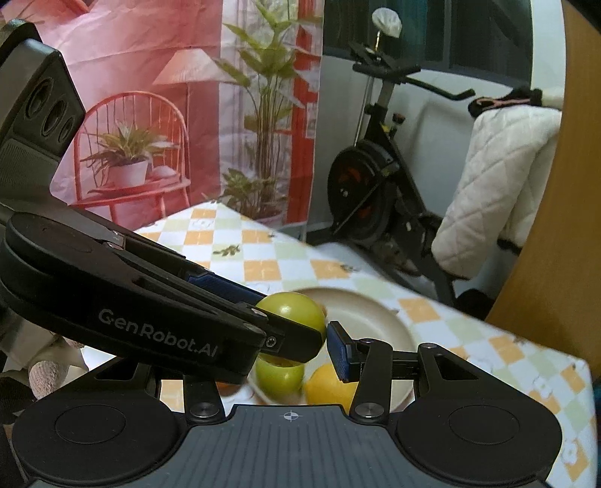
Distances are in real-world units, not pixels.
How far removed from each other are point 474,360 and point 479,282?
37.78 inches

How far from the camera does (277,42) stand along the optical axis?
2.508ft

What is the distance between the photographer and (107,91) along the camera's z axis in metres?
0.62

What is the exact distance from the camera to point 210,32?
0.66 meters

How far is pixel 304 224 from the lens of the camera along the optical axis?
1255mm

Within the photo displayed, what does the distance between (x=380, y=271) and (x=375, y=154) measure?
0.55m

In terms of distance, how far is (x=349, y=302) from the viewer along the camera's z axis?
36.1 centimetres

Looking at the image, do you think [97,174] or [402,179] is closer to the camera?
[97,174]

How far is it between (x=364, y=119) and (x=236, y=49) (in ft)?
2.91

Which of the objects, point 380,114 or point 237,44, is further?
point 380,114

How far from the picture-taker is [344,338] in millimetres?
118

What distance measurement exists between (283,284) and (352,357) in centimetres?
31.6

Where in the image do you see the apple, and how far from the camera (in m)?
(296,307), 0.145 m

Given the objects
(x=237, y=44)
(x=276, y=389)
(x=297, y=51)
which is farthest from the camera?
(x=297, y=51)

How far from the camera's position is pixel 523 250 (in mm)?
395

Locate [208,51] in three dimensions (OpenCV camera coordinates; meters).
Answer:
(-0.258, -0.688, 0.699)

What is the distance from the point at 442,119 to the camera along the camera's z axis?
101.6 centimetres

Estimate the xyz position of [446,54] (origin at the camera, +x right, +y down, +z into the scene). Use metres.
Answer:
(0.786, -1.026, 0.929)
